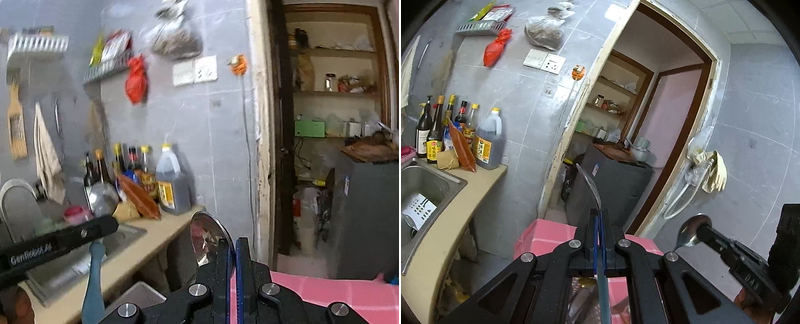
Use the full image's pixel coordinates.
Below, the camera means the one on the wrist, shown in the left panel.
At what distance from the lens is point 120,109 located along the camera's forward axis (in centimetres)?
96.6

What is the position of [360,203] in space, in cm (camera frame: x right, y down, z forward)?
(77.3, 18.4, 87.3)

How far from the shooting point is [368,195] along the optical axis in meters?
0.843

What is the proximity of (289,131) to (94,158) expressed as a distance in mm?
1237

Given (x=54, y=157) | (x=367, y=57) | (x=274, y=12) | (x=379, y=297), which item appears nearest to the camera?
(x=379, y=297)

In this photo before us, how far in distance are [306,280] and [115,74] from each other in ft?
3.443

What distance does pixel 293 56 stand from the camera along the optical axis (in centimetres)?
167.5

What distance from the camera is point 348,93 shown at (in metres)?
1.534

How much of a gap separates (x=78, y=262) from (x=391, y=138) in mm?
1602

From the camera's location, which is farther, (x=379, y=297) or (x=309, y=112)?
(x=309, y=112)

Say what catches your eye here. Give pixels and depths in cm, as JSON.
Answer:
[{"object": "grey-white holder", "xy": [138, 298], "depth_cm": 23.2}]

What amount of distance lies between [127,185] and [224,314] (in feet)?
2.295

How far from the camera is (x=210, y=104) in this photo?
0.753m

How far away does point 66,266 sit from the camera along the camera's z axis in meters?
0.595

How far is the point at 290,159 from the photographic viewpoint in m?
1.510

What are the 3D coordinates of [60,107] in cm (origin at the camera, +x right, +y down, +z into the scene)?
(-60.8, -24.9, 82.6)

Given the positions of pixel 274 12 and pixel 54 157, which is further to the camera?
pixel 274 12

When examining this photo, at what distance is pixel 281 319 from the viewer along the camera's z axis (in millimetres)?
55
